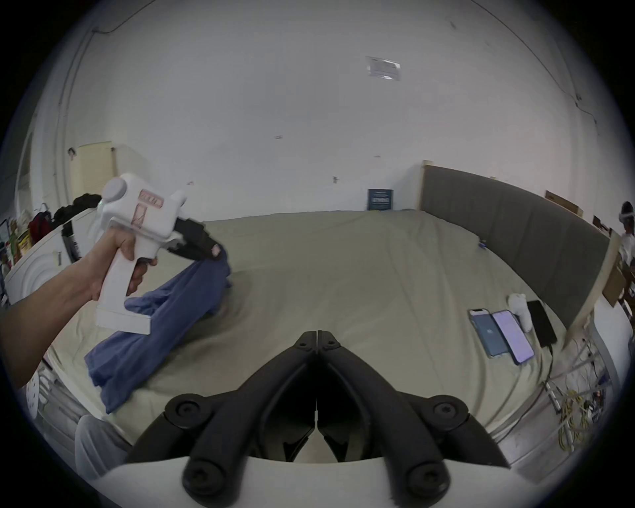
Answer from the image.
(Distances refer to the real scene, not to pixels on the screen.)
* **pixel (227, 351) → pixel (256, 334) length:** 7.2 centimetres
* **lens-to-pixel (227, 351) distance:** 31.0 centimetres
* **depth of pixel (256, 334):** 35.2 centimetres
